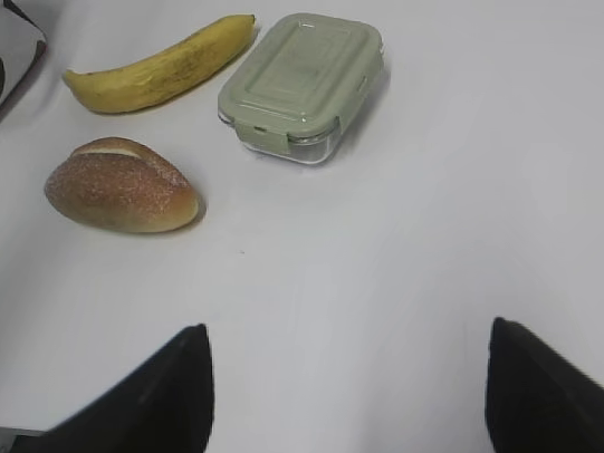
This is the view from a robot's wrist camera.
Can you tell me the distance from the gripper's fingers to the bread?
31.8 cm
